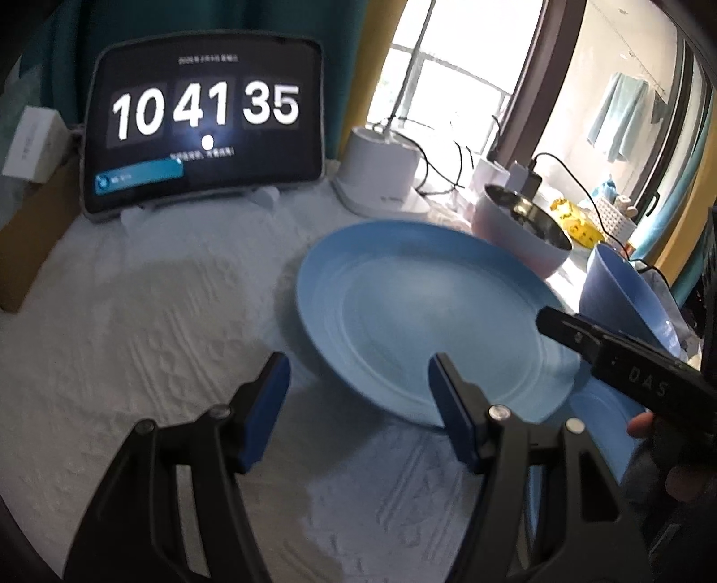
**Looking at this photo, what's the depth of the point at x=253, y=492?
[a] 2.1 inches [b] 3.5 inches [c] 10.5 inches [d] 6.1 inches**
b

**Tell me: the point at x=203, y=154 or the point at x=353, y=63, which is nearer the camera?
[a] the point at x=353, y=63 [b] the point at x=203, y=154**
b

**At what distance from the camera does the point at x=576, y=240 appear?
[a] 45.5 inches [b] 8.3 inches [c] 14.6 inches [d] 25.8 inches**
c

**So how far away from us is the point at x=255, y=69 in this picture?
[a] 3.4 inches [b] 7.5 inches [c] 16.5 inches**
b

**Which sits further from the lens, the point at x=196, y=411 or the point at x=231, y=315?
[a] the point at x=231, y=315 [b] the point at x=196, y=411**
a

